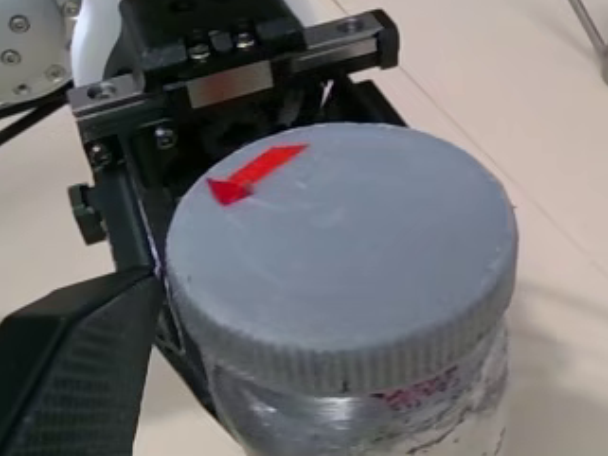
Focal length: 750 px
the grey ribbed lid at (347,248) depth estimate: 97 millimeters
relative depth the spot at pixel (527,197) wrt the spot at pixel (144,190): 280 millimeters
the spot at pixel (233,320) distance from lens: 89 millimeters
